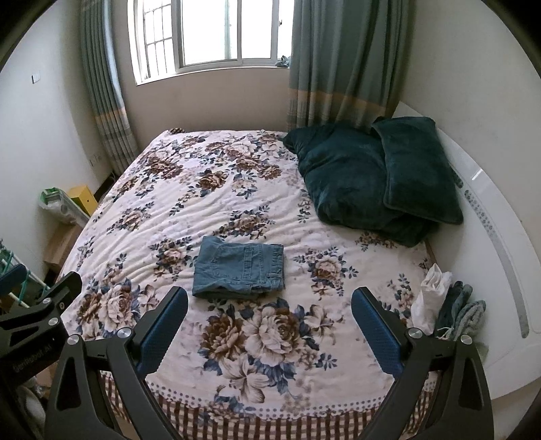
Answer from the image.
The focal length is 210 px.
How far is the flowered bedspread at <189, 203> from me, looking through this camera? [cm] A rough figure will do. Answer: The depth is 105 centimetres.
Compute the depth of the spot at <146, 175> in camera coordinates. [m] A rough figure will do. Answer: 1.24 metres or so.
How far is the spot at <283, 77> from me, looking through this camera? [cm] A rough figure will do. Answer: It's 143 centimetres away.
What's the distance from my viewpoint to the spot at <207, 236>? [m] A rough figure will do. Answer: 0.90 metres.
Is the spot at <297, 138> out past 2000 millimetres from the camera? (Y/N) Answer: N
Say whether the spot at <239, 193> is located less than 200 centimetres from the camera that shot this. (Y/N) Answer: Y
